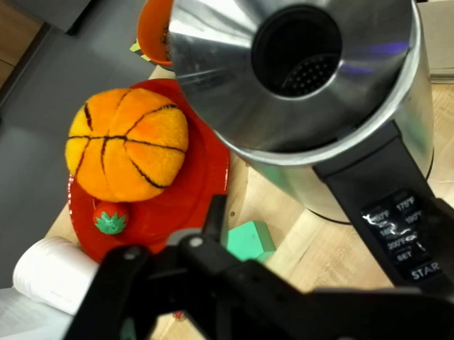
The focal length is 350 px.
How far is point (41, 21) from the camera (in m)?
2.137
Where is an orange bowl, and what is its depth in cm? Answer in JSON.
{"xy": [151, 28], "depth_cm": 45.0}
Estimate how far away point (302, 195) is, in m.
0.208
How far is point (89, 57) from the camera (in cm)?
203.2
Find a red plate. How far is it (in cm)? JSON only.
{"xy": [202, 172], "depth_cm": 42.7}
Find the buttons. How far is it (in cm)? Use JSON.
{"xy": [396, 233], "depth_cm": 15.5}
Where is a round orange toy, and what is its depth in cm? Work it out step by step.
Pixel: (126, 144)
Edges: (65, 145), (187, 145)
Apparent size = 187 − 65 = 122 px
Real size ≈ 13.6 cm
Depth = focal length × real size ÷ apparent size = 350 × 13.6 ÷ 122 = 39.0 cm
